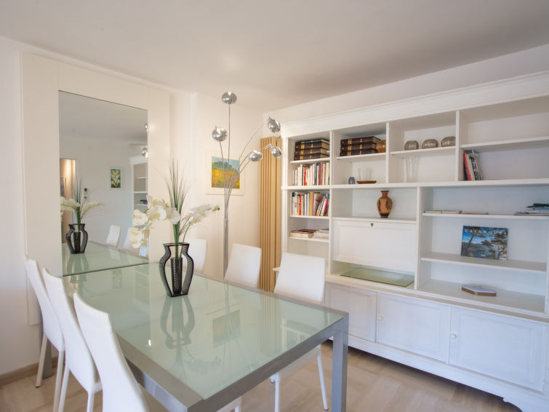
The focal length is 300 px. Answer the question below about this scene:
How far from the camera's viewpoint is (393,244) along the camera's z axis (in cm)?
260

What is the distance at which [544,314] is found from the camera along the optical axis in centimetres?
193

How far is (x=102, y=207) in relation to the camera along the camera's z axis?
2730 millimetres

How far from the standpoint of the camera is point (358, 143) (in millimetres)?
2865

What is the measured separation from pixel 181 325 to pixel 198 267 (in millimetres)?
1236

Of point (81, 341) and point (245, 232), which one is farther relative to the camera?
point (245, 232)

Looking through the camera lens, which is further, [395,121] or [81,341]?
[395,121]

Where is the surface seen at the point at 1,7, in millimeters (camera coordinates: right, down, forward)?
(-1652, -1197, 1815)

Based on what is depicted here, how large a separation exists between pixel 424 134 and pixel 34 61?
324 centimetres

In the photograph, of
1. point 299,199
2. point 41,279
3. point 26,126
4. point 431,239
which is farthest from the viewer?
point 299,199

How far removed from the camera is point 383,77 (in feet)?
9.18

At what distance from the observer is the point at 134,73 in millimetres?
2777

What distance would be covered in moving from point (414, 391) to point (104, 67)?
3.60 m

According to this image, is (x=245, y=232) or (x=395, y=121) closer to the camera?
(x=395, y=121)

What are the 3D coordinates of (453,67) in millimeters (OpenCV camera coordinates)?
(1534, -1188, 2576)

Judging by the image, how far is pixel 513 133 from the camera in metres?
2.34

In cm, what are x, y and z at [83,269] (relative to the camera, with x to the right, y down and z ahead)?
(-156, 52, 245)

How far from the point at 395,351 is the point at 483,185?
144cm

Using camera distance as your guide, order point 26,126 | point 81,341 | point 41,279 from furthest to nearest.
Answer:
point 26,126 > point 41,279 > point 81,341

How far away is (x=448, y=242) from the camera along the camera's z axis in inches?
104

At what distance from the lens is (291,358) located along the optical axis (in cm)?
125

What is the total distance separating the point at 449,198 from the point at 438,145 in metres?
0.47

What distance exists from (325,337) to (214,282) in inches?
38.6
